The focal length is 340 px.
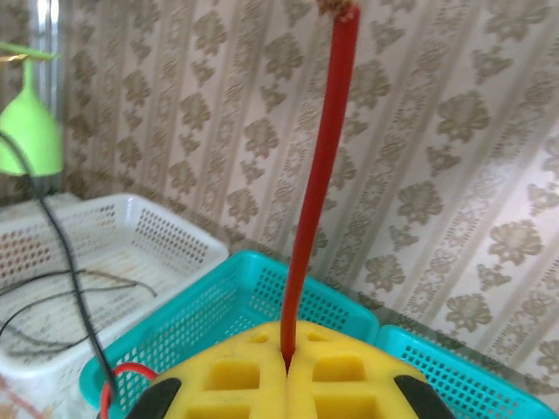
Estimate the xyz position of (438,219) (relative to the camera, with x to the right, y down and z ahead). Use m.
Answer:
(0.239, 0.016, 0.518)

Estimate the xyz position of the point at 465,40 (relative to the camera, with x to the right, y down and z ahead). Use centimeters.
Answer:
(24.1, -22.1, 44.2)

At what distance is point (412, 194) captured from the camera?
0.523m

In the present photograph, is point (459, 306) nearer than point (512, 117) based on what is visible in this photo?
No

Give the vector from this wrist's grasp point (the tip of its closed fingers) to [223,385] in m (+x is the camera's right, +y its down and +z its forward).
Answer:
(-0.014, 0.002, -0.021)

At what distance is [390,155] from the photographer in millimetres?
519

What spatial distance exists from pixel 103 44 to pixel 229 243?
46.7 centimetres

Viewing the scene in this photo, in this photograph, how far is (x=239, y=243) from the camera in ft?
2.212

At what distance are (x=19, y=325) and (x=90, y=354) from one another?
18.3 cm

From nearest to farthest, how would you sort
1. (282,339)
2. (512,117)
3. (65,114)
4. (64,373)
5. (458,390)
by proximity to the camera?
(282,339)
(64,373)
(512,117)
(458,390)
(65,114)

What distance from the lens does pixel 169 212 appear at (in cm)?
64.5

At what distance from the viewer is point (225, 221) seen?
0.673 m

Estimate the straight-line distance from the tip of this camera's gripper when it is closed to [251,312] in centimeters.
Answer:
54.5

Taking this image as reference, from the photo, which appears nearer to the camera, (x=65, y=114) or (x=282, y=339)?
(x=282, y=339)

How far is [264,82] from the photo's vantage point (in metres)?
0.564

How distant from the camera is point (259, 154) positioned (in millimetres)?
604

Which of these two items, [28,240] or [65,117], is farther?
[65,117]

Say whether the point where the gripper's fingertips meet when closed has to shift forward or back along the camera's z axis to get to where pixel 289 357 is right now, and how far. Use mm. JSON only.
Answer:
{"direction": "back", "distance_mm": 21}

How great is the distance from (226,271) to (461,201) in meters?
0.375

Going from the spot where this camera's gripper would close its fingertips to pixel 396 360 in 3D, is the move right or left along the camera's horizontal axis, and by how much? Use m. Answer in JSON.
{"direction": "right", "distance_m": 0.022}

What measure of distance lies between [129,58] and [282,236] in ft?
1.476

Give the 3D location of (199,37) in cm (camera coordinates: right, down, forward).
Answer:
(-14.2, -29.6, 58.5)

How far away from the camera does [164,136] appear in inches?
26.49

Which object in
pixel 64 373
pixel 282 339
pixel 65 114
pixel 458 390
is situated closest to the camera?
pixel 282 339

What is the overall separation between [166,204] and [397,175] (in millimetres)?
467

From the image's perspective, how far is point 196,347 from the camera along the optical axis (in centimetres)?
51.3

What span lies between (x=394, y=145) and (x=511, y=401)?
0.408 metres
